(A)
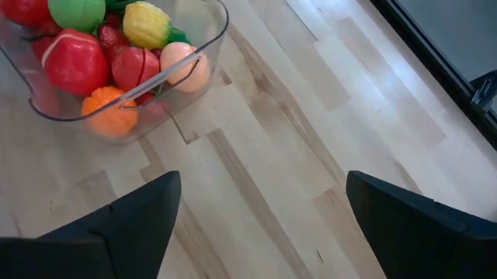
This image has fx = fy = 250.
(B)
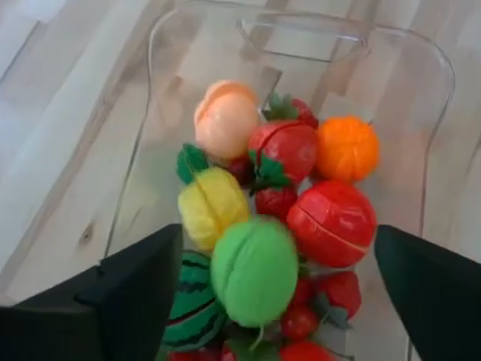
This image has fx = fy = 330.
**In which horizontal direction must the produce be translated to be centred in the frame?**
left

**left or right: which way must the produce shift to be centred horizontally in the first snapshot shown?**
right

